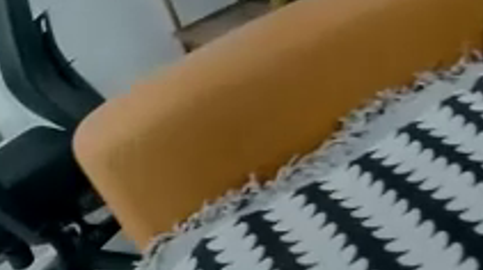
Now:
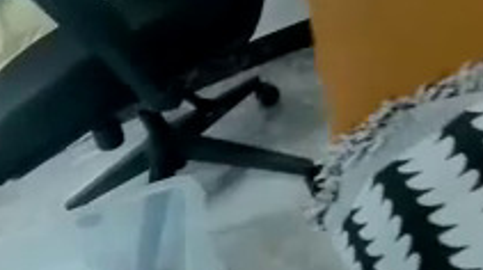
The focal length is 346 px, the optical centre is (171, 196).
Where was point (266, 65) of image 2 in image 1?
hidden
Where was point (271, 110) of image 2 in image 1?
hidden
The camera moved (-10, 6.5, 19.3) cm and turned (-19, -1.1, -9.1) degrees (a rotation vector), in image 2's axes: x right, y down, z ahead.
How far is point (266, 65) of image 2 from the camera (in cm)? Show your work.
Same point in image 1: hidden, so can't triangulate
Estimated depth ≈ 110.2 cm
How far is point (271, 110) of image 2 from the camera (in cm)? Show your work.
Same point in image 1: hidden, so can't triangulate
Estimated depth ≈ 94.5 cm
